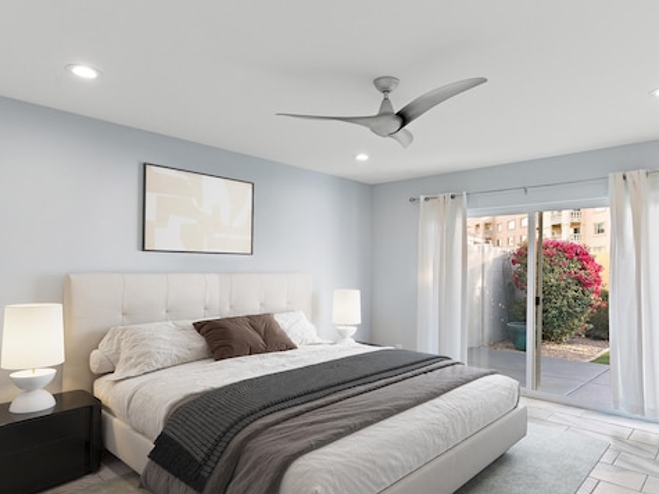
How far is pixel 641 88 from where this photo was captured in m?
2.72

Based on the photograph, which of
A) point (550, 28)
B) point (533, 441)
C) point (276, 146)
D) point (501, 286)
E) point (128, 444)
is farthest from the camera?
point (501, 286)

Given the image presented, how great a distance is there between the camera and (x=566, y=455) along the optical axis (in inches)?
121

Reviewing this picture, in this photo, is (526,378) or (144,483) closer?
(144,483)

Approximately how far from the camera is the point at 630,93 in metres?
2.81

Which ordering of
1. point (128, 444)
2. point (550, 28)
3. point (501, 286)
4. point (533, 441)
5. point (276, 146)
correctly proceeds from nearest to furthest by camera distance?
point (550, 28)
point (128, 444)
point (533, 441)
point (276, 146)
point (501, 286)

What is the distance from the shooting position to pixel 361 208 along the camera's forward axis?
571 cm

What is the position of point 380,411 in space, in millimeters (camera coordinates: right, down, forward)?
(271, 868, 2280)

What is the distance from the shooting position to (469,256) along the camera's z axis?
5001 mm

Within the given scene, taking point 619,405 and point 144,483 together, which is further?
point 619,405

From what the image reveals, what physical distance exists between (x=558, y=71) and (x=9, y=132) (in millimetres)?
3493

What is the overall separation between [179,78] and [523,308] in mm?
3972

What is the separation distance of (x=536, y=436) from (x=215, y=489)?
2673mm

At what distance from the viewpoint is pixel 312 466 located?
174 centimetres

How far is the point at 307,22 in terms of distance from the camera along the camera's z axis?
6.76 ft

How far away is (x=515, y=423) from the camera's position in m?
3.00

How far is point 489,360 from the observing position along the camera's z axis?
5.01m

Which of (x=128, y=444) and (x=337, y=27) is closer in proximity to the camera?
(x=337, y=27)

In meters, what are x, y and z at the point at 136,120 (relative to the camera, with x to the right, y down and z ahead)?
(-1.48, -0.97, 3.41)

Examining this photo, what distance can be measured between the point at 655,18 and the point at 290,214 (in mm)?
3471

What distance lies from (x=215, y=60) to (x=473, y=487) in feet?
9.59

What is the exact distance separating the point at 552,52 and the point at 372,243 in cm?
372

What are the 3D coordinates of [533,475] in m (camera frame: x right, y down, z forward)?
(1.32, 1.48, 2.77)
